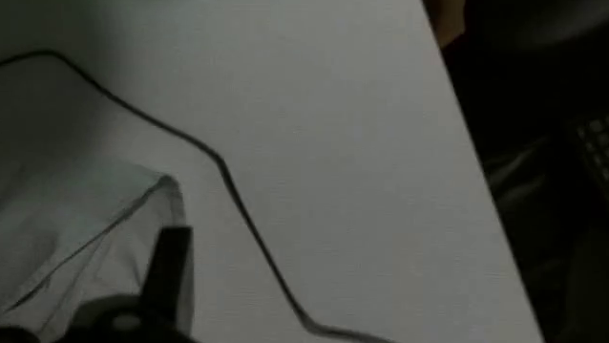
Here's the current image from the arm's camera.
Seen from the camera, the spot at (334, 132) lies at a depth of 58.6 cm.
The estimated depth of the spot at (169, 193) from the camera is 58.6 cm.
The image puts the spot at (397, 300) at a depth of 61.2 cm.
